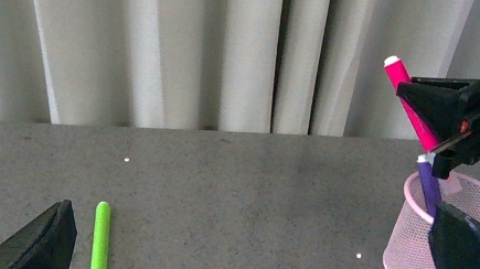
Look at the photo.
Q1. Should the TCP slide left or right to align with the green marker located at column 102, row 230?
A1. Easy: left.

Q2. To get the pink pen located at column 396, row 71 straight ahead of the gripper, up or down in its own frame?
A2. You'd move down.

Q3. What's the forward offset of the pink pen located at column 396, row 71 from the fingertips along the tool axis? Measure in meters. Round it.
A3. The pink pen located at column 396, row 71 is 0.22m ahead.

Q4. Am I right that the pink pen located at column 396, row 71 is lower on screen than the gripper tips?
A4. No.

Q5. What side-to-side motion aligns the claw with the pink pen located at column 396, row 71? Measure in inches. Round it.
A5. Roughly 5in to the right.

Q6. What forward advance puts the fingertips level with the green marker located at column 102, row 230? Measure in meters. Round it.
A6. The green marker located at column 102, row 230 is 0.27m ahead.

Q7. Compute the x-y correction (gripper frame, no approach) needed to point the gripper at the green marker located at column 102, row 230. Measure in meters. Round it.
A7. Shift 0.12m to the left and 0.26m down.

